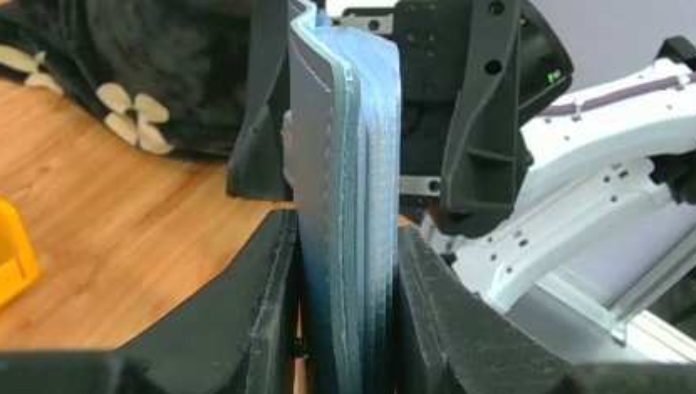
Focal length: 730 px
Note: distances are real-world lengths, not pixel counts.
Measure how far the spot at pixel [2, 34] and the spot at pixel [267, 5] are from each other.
0.596 m
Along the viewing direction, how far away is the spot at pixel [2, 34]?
0.821 m
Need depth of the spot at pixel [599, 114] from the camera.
0.511 m
